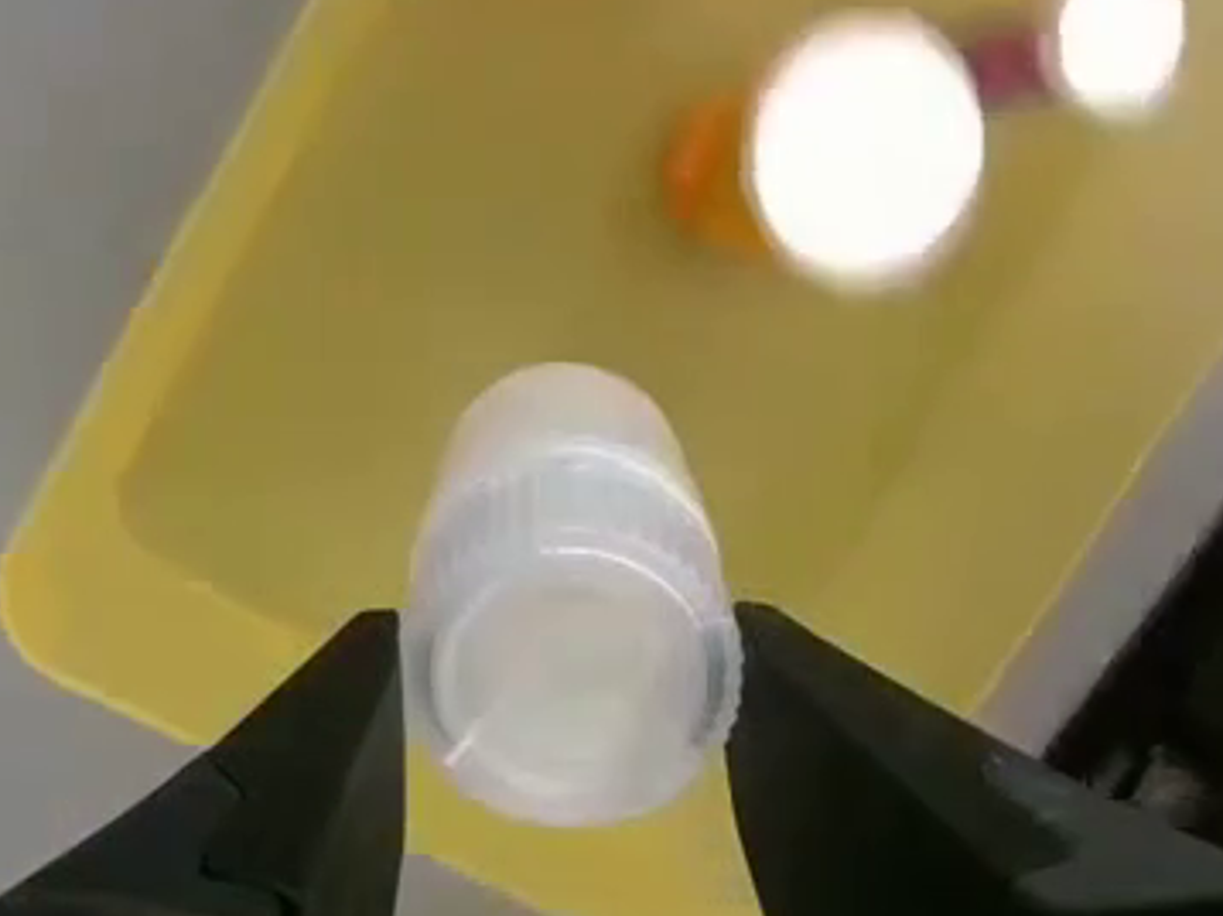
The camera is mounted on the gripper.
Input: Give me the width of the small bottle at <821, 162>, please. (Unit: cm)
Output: approx. 4.7 centimetres
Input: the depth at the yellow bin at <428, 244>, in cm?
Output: approx. 26.1 centimetres
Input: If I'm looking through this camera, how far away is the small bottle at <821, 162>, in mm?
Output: approx. 201 millimetres
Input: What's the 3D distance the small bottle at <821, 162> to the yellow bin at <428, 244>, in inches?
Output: approx. 3.7 inches
